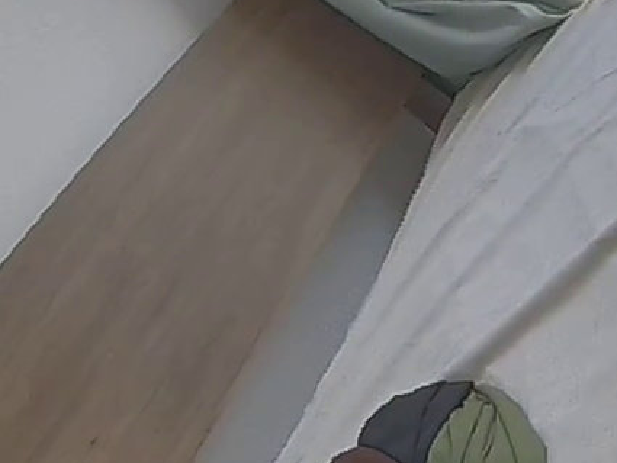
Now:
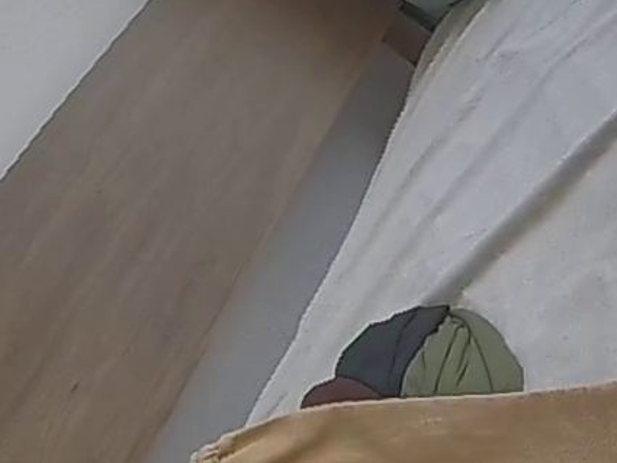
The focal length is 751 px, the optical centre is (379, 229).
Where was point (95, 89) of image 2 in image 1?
[123, 146]
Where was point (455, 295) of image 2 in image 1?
[478, 370]
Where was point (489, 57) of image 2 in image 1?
[512, 130]
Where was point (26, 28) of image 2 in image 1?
[57, 82]
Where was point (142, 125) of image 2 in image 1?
[169, 184]
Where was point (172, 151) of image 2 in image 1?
[196, 211]
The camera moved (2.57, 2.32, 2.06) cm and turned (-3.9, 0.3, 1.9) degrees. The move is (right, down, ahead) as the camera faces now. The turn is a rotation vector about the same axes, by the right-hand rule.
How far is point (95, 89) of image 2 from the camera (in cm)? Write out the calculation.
In image 1: (123, 146)
Lens distortion: too large to triangulate
Estimated depth ≈ 116.1 cm
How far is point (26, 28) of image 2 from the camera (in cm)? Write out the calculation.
In image 1: (57, 82)
Lens distortion: too large to triangulate
Estimated depth ≈ 116.9 cm
